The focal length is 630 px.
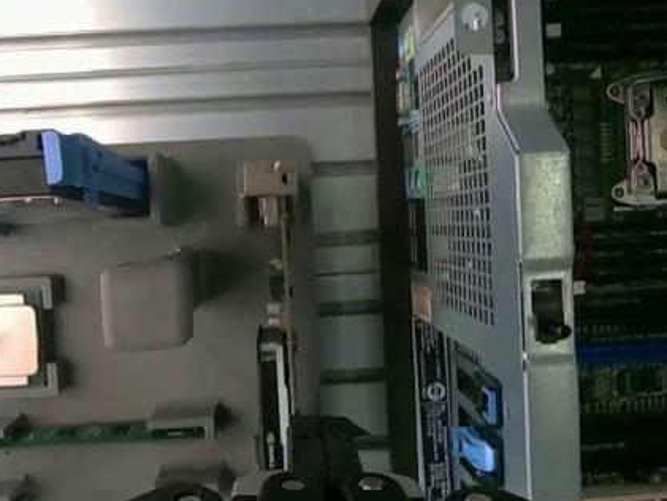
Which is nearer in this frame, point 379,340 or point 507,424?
point 507,424

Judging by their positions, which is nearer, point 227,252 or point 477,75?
point 477,75

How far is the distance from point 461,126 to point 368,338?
156 millimetres

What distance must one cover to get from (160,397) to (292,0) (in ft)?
0.778

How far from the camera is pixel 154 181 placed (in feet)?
1.003

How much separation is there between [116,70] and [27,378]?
0.177 metres

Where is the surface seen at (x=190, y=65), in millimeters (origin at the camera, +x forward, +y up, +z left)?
(349, 105, 81)

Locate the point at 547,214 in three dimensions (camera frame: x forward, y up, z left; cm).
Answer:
(19.6, 1.1, -6.5)

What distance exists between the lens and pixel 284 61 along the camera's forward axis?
0.354 m

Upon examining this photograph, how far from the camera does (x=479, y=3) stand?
206mm

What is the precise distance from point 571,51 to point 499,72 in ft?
0.538

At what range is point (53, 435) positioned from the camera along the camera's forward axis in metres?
0.324

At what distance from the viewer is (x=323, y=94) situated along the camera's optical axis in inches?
14.03

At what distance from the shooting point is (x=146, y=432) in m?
0.329

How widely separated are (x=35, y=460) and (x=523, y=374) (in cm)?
27.8

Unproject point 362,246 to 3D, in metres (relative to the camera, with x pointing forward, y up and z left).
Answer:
(0.363, 0.002, -0.016)

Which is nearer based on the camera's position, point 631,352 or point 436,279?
point 436,279

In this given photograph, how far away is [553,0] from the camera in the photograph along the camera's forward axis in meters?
0.333

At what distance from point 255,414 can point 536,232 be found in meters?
0.215

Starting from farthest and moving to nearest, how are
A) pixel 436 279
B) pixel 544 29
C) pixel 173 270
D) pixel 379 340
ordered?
pixel 379 340
pixel 544 29
pixel 436 279
pixel 173 270

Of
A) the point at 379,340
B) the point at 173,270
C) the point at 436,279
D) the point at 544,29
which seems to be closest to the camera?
the point at 173,270

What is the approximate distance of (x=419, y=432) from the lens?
1.156ft

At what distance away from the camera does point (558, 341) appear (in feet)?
0.648
